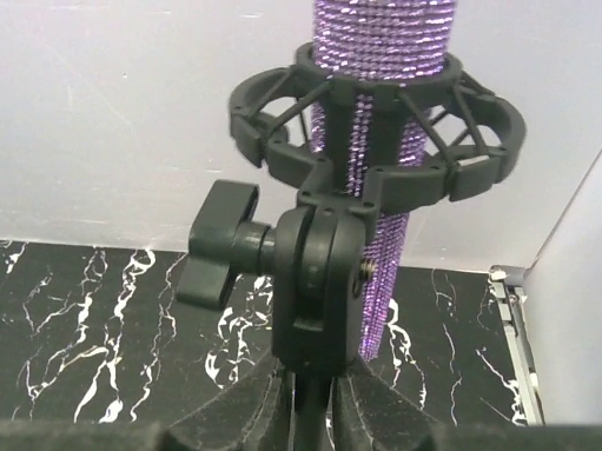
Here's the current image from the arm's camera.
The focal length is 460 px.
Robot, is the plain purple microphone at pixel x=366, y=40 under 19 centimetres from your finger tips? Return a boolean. True
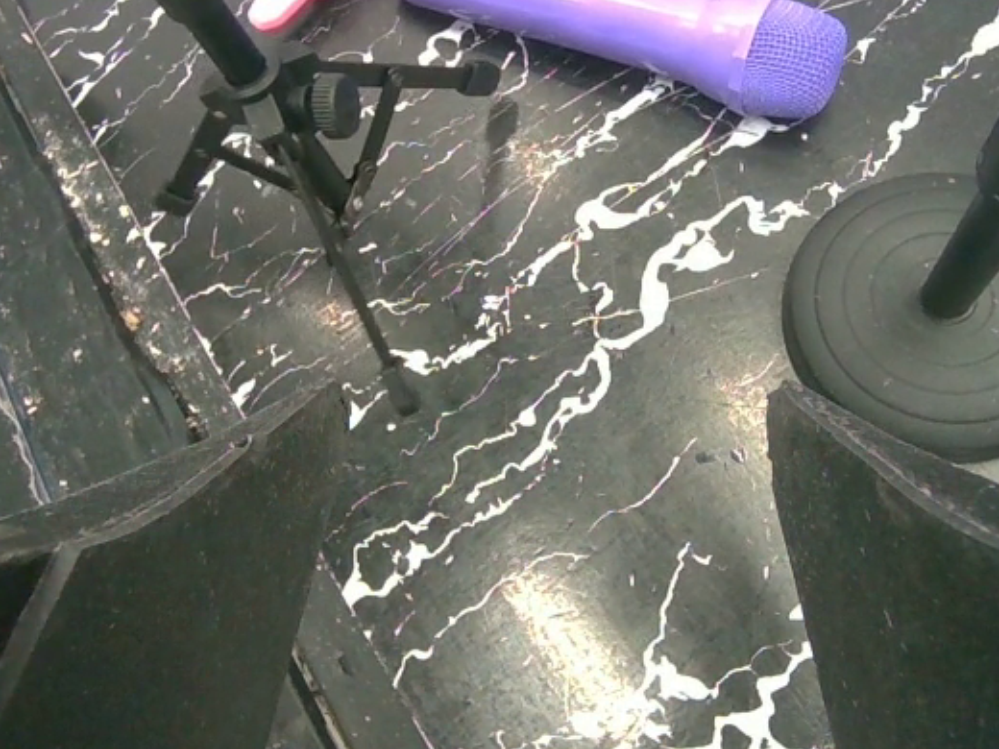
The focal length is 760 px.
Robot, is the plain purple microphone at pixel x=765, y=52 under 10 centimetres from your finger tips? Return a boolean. False
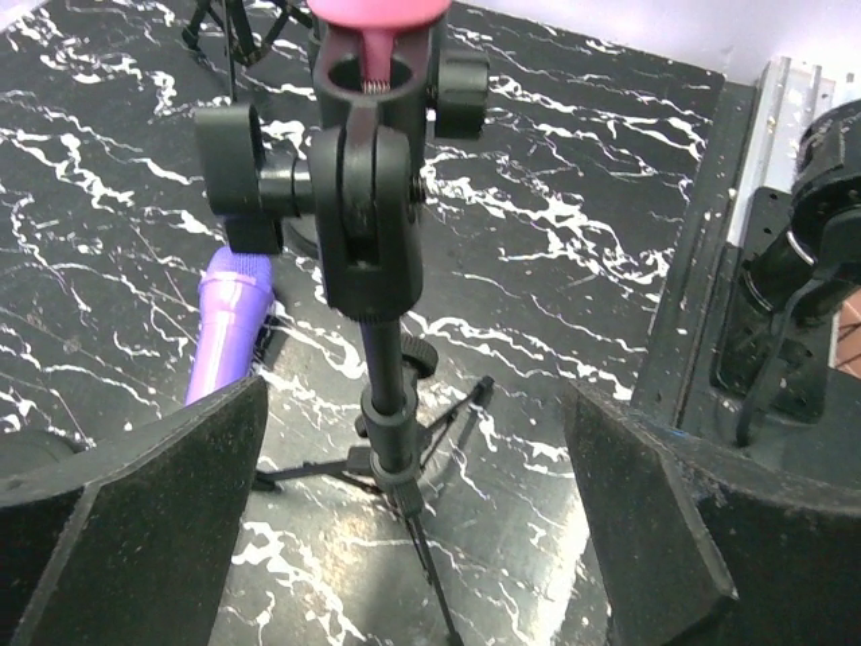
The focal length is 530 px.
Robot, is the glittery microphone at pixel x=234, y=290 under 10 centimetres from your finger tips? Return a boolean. False
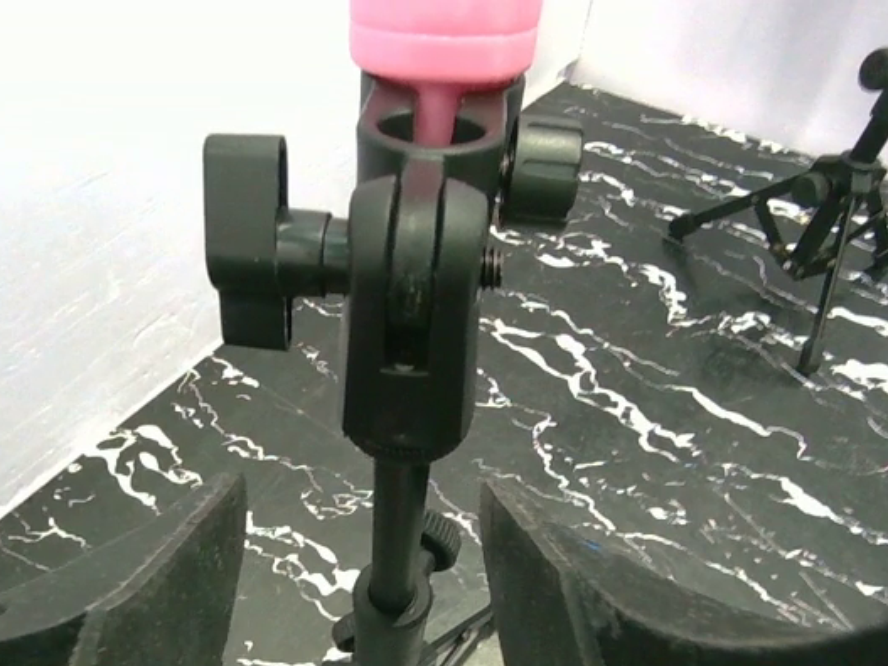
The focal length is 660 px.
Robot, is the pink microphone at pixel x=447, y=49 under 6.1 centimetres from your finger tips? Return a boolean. False
